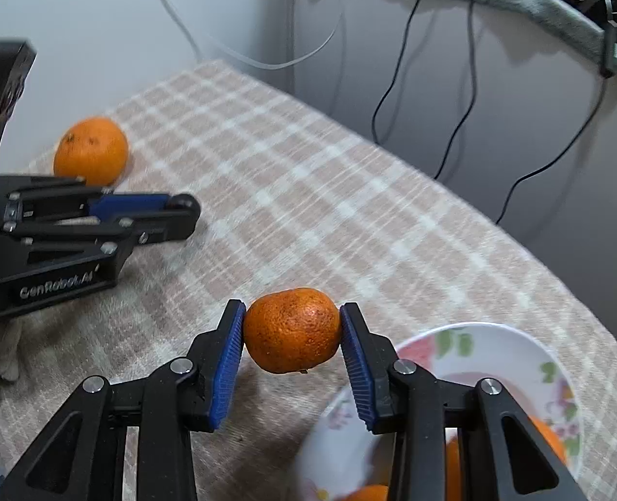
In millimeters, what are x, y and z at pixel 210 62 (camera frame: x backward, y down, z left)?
(-338, -259, 132)

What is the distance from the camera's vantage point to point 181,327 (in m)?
0.161

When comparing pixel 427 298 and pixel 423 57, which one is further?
pixel 423 57

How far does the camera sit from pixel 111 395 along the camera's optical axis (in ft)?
0.208

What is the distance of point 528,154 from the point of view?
0.292m

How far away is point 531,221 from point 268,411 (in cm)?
41.2

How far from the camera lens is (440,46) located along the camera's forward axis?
0.285 metres

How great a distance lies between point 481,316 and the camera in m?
0.173

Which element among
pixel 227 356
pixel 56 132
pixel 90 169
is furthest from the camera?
pixel 56 132

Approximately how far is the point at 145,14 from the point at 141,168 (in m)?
0.218

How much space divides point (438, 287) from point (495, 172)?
0.270 meters

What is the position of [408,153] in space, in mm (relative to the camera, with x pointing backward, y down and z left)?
(-436, -151, -160)

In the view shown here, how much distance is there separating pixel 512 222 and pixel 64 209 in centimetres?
50.4

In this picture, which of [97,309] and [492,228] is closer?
[97,309]

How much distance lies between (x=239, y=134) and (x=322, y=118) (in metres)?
0.083

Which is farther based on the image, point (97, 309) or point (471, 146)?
point (471, 146)

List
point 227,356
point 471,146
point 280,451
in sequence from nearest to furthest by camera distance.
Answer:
point 227,356, point 280,451, point 471,146

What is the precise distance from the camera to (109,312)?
0.518 feet

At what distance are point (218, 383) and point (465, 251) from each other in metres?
0.192

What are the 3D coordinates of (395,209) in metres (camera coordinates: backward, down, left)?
(-0.217, -0.030, -0.065)

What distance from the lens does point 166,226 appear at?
0.151 meters

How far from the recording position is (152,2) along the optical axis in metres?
0.229

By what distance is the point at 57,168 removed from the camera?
17.6 centimetres
